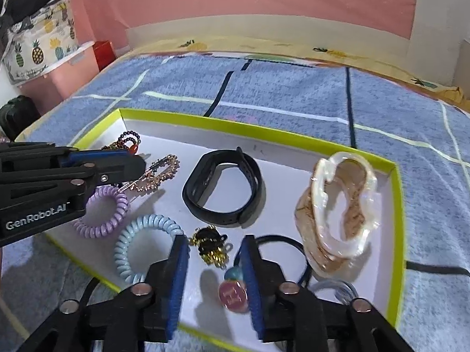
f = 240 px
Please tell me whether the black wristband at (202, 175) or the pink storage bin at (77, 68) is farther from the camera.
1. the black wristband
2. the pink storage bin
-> 2
